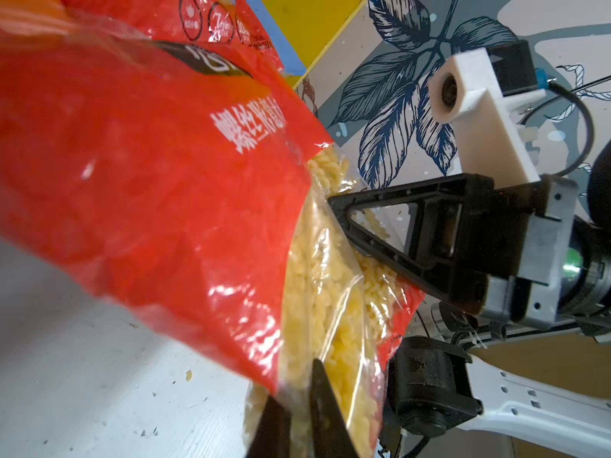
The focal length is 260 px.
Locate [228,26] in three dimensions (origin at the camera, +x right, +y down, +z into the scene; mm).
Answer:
(-52, -127, 168)

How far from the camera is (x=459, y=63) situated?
153 millimetres

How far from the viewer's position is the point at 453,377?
288 millimetres

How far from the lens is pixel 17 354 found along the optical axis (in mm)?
177

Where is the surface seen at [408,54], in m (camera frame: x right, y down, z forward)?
(0.169, -0.267, 0.421)

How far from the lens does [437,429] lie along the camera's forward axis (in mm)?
267

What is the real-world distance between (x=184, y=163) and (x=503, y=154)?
16.7 cm

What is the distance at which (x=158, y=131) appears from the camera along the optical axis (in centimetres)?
6.4

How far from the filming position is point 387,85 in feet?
1.49

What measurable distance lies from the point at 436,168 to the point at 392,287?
412 mm

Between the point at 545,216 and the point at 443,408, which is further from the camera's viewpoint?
the point at 443,408

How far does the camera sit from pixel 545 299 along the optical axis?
0.374 feet

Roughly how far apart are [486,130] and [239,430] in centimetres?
31.4

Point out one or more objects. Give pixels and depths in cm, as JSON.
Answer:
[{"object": "bag", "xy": [132, 178], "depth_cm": 5.8}]

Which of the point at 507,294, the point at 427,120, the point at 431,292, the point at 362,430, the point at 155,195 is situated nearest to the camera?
the point at 155,195

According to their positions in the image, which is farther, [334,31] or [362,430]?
[334,31]

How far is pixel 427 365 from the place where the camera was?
11.44 inches

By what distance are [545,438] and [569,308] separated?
0.22 metres
